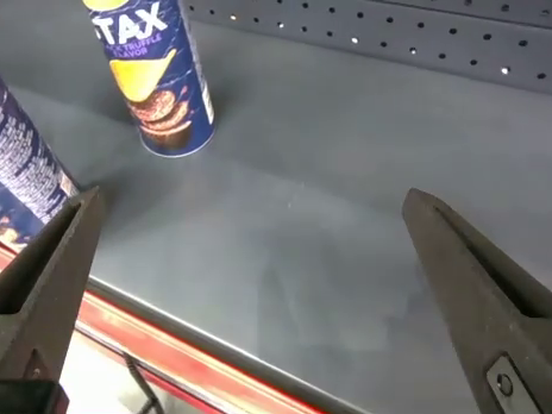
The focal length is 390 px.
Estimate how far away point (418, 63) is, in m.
0.344
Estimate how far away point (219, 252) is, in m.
0.271
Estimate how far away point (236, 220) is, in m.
0.283
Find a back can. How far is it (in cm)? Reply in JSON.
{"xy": [140, 25], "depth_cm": 21.9}
